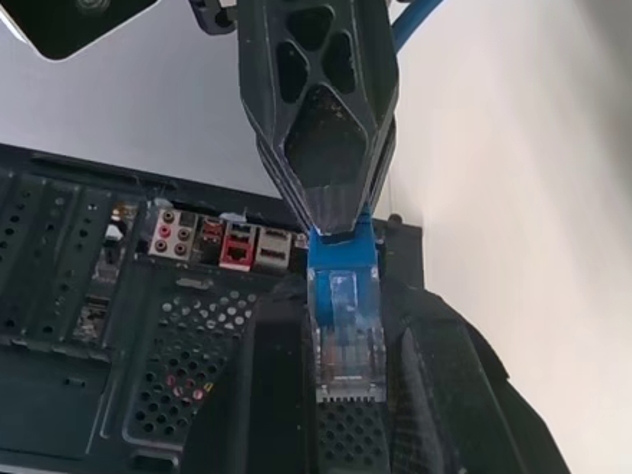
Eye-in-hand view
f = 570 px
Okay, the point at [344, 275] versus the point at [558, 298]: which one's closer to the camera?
point at [344, 275]
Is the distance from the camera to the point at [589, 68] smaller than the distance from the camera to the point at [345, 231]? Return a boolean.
False
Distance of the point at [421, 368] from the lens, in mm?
70
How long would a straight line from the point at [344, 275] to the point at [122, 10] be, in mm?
103
